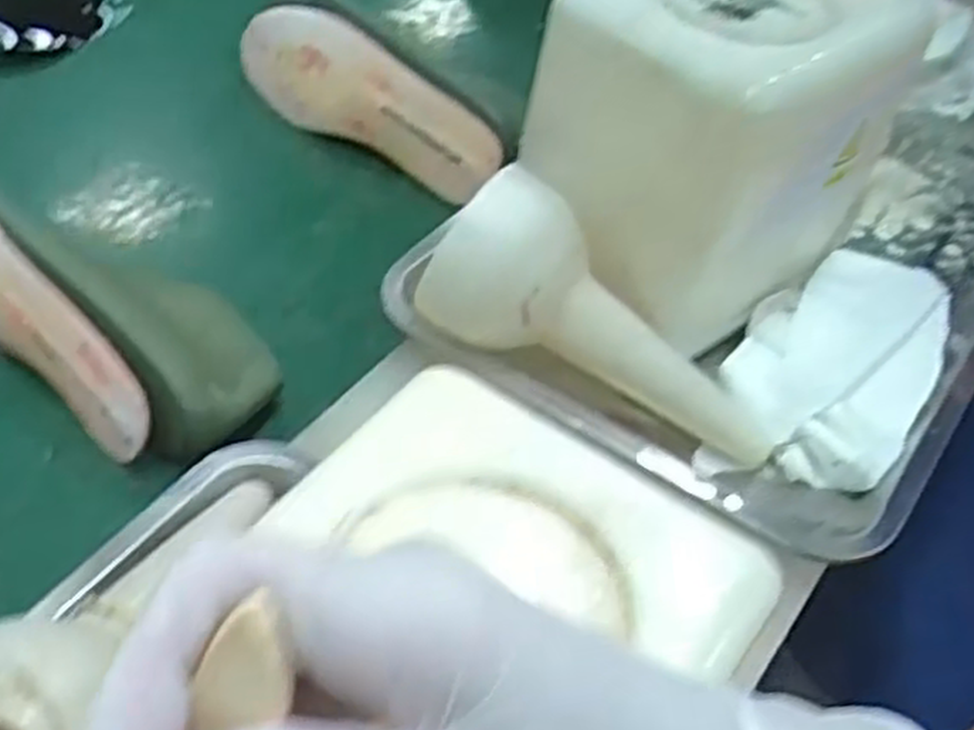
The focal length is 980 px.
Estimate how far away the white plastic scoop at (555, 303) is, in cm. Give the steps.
Endpoints: (450, 219), (768, 458)
Real size ≈ 20.5 cm
Apparent size = √((768 − 450)² + (458 − 219)²) = 398 px
Depth = focal length × real size ÷ apparent size = 980 × 20.5 ÷ 398 = 50.5 cm
